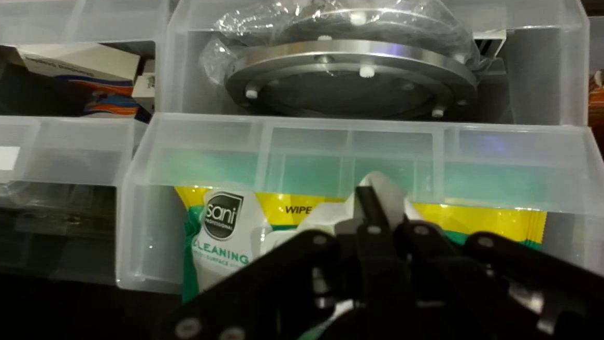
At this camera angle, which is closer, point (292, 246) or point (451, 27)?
point (292, 246)

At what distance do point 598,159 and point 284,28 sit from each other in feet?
0.639

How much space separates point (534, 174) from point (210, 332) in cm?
19.6

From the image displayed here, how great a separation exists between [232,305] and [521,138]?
0.636 feet

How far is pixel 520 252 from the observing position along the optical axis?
0.372 ft

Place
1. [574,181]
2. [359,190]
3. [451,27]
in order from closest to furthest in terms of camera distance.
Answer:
[359,190], [574,181], [451,27]

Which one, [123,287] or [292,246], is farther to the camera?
[123,287]

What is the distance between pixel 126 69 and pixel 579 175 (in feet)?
1.321

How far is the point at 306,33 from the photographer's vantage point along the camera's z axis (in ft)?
0.787

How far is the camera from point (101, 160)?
0.867ft

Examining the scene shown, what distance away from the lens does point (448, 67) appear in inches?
9.32

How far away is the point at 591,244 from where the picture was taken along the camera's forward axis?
0.195 metres

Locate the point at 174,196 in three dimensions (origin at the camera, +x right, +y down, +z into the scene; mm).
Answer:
(-91, 19, 273)

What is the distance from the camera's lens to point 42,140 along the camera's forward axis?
0.277 metres

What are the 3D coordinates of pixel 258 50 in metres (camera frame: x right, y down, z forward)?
(-0.028, -0.078, 0.249)

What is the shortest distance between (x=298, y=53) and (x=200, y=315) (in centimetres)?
17.8

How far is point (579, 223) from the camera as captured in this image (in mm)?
201

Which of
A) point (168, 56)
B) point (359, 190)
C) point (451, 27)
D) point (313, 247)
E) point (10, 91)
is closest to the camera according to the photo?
point (313, 247)

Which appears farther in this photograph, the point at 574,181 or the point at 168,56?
the point at 168,56

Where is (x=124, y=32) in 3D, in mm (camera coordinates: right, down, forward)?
(-140, -109, 303)

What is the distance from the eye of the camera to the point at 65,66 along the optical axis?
393 millimetres

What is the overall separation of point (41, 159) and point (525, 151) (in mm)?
315

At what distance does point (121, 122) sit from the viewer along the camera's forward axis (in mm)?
272
